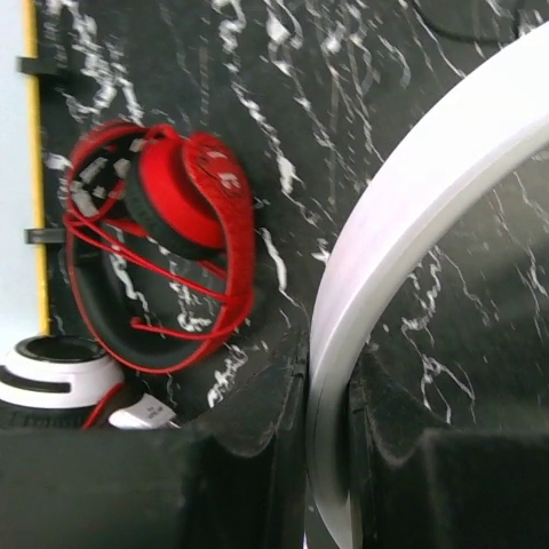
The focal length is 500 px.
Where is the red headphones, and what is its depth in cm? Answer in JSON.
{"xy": [157, 183], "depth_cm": 31.4}
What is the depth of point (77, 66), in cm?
44.8
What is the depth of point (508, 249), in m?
0.321
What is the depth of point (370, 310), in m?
0.093
